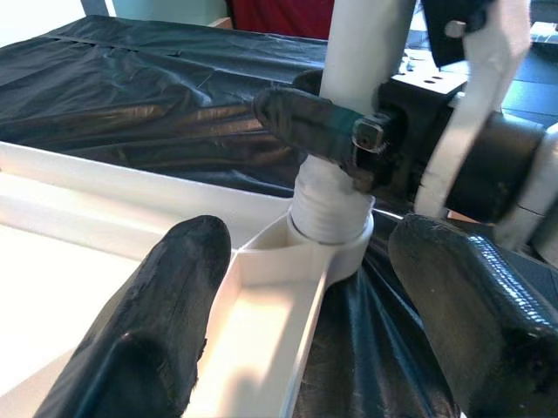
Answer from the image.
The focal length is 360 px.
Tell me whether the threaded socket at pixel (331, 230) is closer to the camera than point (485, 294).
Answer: No
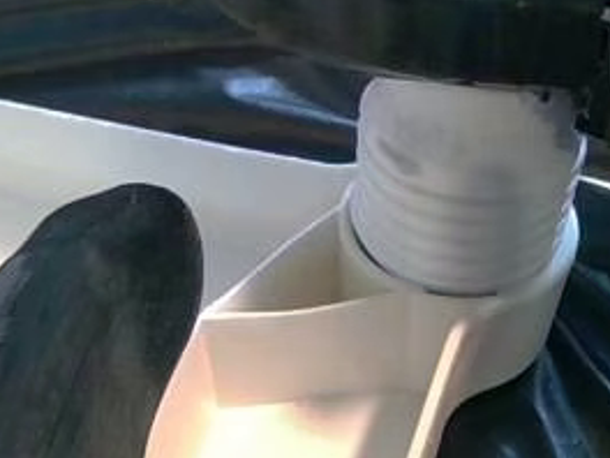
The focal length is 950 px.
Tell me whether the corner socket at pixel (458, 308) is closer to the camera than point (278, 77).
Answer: Yes
